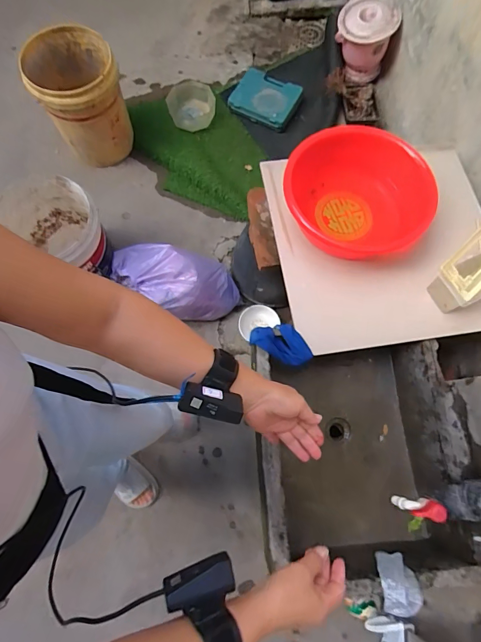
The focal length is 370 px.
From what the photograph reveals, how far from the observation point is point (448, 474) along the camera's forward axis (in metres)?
0.839

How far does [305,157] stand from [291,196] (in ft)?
0.340

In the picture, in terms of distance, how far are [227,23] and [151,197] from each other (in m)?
0.849

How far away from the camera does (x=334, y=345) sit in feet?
2.903

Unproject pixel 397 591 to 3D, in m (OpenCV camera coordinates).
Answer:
(0.311, 0.539, 0.729)

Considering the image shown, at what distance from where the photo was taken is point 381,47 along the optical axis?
1398mm

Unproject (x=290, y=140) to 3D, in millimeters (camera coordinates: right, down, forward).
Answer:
(201, -731, 1486)

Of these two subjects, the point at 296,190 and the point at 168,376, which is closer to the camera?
the point at 168,376

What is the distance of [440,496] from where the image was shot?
26.78 inches

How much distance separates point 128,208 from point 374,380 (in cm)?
108.1

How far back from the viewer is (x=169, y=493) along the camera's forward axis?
1190mm

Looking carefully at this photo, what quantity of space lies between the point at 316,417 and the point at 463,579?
58.8 cm

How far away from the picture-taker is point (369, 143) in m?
0.934

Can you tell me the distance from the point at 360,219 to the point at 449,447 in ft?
2.004

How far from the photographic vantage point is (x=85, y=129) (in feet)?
4.102

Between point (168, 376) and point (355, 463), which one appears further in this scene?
point (355, 463)

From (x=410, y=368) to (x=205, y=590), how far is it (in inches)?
31.42

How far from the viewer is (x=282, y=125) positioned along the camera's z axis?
4.697 feet

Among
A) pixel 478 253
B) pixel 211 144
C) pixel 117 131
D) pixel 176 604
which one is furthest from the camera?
pixel 211 144

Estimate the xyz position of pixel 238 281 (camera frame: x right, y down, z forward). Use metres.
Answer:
(-0.007, -0.135, 1.239)

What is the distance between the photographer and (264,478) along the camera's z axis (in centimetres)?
82.3

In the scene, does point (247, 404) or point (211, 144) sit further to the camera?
point (211, 144)

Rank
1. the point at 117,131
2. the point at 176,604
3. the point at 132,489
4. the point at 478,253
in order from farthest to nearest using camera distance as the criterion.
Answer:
the point at 117,131 > the point at 132,489 > the point at 478,253 > the point at 176,604
